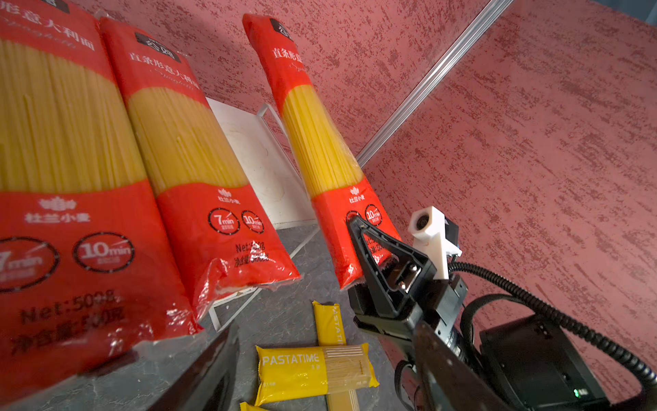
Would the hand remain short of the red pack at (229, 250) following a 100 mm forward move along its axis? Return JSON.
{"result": false}
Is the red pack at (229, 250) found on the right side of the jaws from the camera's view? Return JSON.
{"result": false}
